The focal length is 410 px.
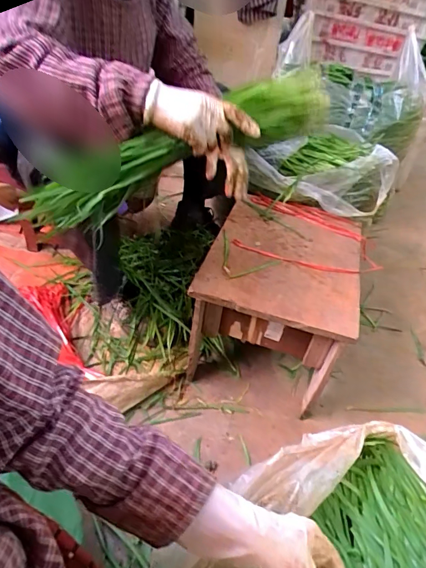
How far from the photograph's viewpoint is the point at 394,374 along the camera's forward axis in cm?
103.2

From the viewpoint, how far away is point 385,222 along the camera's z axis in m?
1.627

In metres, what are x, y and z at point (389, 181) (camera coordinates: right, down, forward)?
(0.462, -0.269, 1.064)

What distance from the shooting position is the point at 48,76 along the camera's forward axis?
0.594 metres

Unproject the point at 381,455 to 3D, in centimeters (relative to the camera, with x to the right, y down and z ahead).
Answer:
(21.9, 22.4, 53.0)

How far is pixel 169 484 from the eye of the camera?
36.2cm

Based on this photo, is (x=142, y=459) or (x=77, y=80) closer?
(x=142, y=459)

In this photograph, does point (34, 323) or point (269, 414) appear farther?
point (269, 414)

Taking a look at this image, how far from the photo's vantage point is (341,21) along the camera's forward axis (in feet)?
6.224

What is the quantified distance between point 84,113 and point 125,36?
322mm

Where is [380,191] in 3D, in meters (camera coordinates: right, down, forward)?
(0.441, -0.244, 1.074)

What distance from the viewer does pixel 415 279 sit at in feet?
4.480

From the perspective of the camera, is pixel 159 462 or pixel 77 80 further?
pixel 77 80

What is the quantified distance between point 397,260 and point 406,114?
0.507 meters

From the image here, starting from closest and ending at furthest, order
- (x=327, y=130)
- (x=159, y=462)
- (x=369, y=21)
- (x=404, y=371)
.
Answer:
(x=159, y=462), (x=404, y=371), (x=327, y=130), (x=369, y=21)

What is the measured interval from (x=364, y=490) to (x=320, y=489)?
0.218ft

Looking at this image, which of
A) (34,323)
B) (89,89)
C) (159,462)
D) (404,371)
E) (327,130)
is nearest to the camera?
(34,323)

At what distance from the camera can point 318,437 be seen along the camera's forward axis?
1.711ft

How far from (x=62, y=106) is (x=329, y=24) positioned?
1.902 meters

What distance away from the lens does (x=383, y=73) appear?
201.6cm

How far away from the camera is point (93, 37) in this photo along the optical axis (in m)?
0.788

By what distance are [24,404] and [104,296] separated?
0.544 meters

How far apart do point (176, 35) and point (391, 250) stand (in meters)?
1.026
